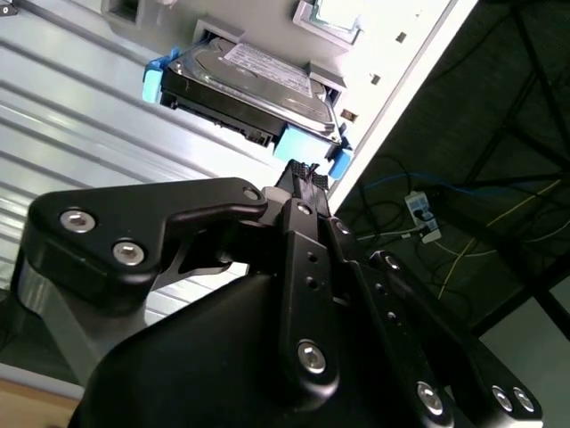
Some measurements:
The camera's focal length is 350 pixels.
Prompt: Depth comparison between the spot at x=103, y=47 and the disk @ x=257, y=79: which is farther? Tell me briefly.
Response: The spot at x=103, y=47 is further.

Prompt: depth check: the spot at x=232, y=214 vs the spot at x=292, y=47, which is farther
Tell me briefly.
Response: The spot at x=292, y=47 lies farther out.

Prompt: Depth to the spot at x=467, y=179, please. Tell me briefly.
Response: About 1.254 m.

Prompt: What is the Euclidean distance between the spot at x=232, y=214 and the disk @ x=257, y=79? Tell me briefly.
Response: Approximately 0.131 m.

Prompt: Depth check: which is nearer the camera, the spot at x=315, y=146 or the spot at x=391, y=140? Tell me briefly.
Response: The spot at x=315, y=146, by the look of it.

